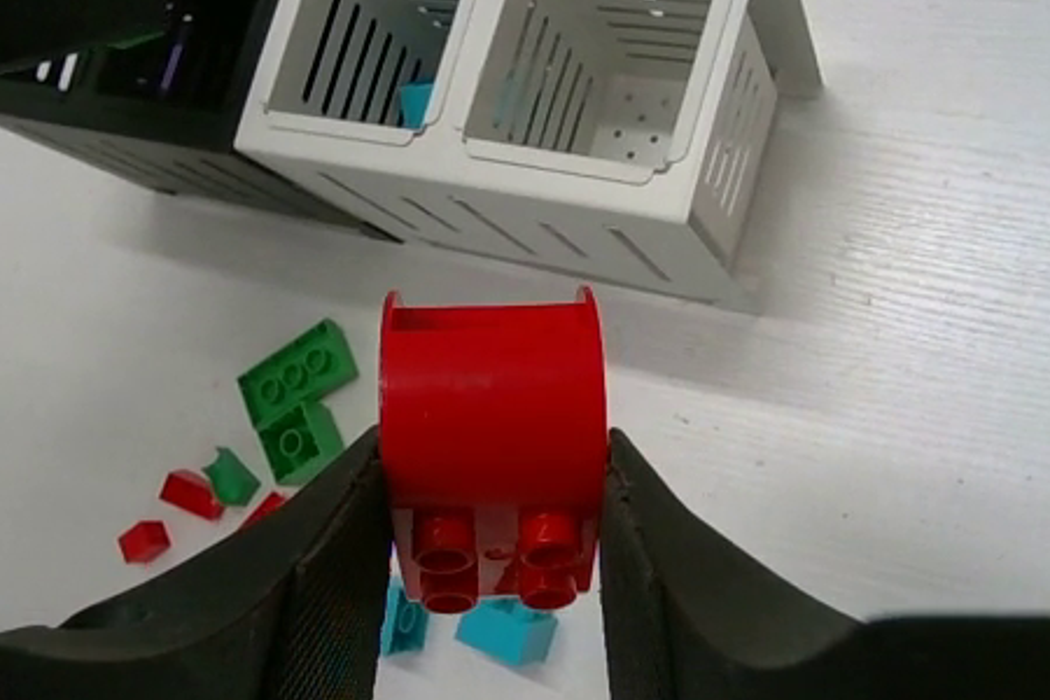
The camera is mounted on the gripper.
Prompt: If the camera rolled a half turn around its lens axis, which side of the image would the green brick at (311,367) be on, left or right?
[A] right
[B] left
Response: A

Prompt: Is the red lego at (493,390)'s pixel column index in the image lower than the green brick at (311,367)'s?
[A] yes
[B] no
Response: B

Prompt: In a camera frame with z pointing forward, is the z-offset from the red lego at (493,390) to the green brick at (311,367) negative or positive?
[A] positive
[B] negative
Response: A

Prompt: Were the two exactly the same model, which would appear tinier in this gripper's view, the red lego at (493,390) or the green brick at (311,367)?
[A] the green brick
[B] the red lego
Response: A

